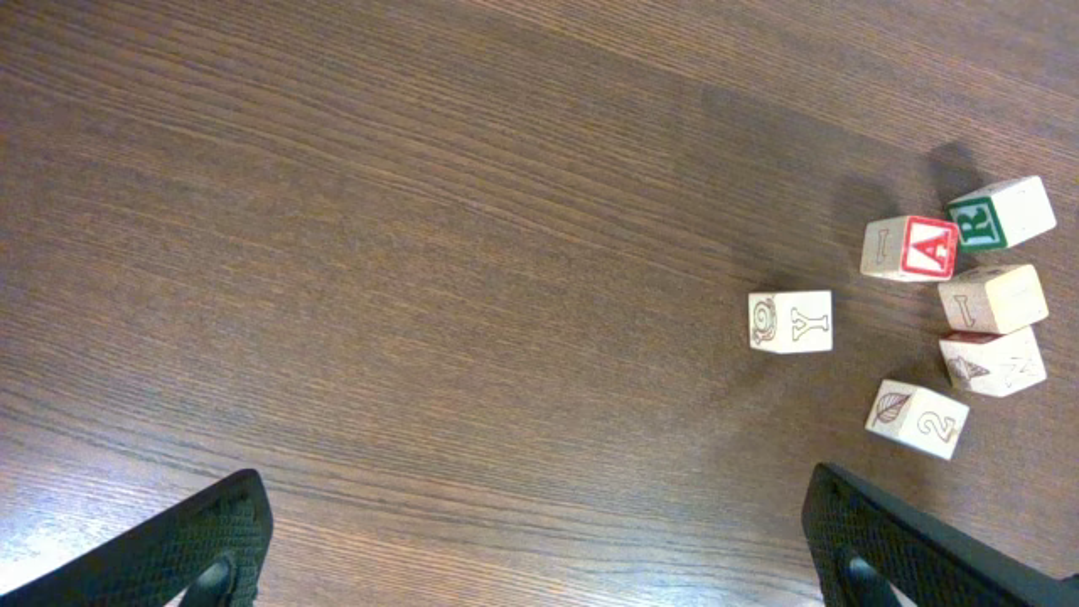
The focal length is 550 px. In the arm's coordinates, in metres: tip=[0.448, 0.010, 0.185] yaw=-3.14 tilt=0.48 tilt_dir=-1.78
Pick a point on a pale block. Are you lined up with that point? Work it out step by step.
Pale block: pixel (793, 327)
Going straight down, the gripper lands at: (499, 373)
Gap right in the picture ≈ 0.145 m
Gap up in the picture ≈ 0.026 m
Picture right, in the arm's axes = (cos(yaw), sin(yaw)) = (cos(-3.14), sin(-3.14)) = (-1.000, -0.002)
Picture up, in the arm's axes = (-sin(yaw), cos(yaw)) = (0.002, -1.000)
Move = gap right × picture right + gap up × picture up = 0.145 × (-1.000, -0.002) + 0.026 × (0.002, -1.000) = (-0.145, -0.026) m
Target = tip + move = (0.448, 0.010) + (-0.145, -0.026) = (0.303, -0.016) m
Length of the move = √((-0.145)² + (-0.026)²) = 0.147 m
Lined up (within 0.02 m)? 0.147 ≥ 0.02, so no
